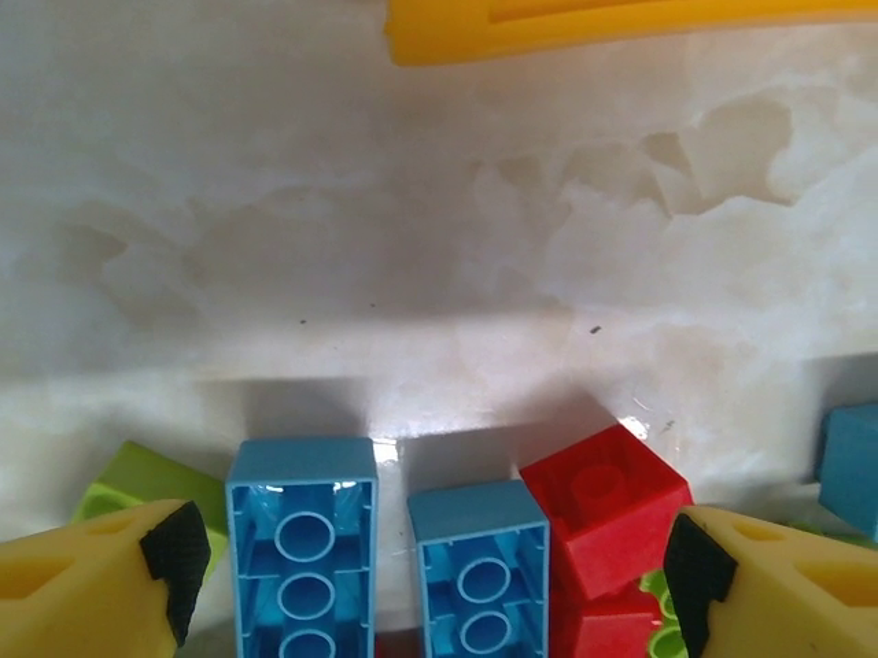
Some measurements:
1. Would lining up on the light green brick @ <137, 480> mean heading right? True or false?
False.
2. How distant is the red brick @ <604, 507> from the gripper fingertips (inches)? A rough figure will do.
2 in away.
3. how far do the fingers have to go forward to get to the light green brick @ <137, 480>
(in inches) A rough figure will do.
About 1 in, forward only.
